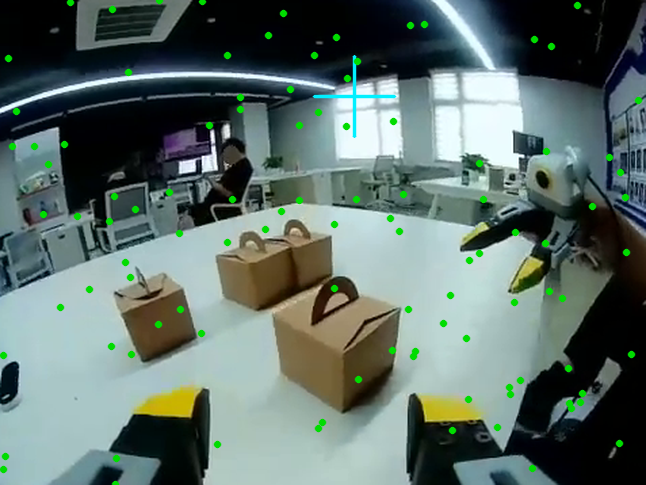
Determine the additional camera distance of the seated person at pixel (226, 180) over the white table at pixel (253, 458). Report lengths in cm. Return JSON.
{"estimate_cm": 231.6}
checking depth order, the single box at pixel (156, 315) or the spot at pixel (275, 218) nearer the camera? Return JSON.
{"estimate": "single box at pixel (156, 315)"}
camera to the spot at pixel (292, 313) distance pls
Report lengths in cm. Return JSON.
{"estimate_cm": 28.4}
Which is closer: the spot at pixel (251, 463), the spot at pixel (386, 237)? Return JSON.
{"estimate": "spot at pixel (251, 463)"}
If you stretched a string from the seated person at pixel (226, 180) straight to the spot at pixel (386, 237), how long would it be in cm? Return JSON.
{"estimate_cm": 208.5}
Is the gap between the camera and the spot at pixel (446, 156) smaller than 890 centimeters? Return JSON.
{"estimate": true}
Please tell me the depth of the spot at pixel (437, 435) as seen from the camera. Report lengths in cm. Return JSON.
{"estimate_cm": 7.0}
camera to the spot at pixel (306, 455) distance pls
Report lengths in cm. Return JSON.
{"estimate_cm": 20.0}
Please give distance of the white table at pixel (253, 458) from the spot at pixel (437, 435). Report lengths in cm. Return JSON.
{"estimate_cm": 20.4}
